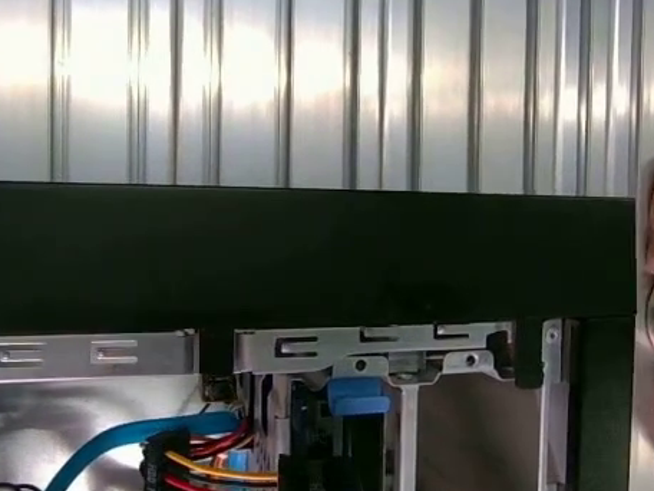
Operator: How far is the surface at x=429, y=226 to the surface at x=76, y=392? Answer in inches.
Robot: 8.9 inches
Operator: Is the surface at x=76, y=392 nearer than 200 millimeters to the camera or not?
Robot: no
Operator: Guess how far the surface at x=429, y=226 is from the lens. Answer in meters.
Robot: 0.155 meters
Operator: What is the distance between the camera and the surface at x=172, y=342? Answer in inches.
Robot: 5.6 inches
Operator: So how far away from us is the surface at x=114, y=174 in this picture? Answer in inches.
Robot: 11.6 inches
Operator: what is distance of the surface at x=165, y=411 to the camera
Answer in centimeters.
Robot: 30.6 centimeters
